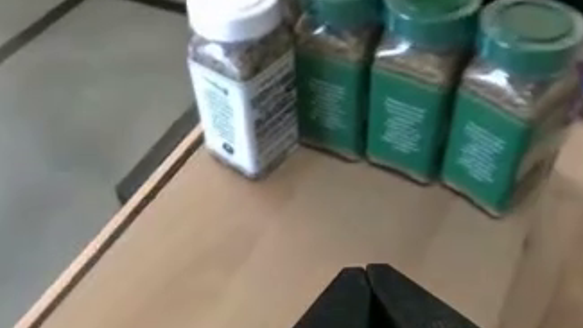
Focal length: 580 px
1. Camera distance of point (422, 278)?
A: 14.5 cm
B: 28.7 cm
C: 7.3 cm
D: 3.7 cm
B
2. Estimate the real-world distance between point (422, 278) and point (228, 275).
A: 6.5 cm
B: 4.3 cm
C: 9.8 cm
D: 2.9 cm
C
3. Estimate depth: point (74, 110).
A: 98.1 cm
B: 305.4 cm
C: 173.0 cm
D: 55.6 cm
C
4. Is point (558, 180) or point (78, 207) the nearer one?
A: point (558, 180)
B: point (78, 207)
A
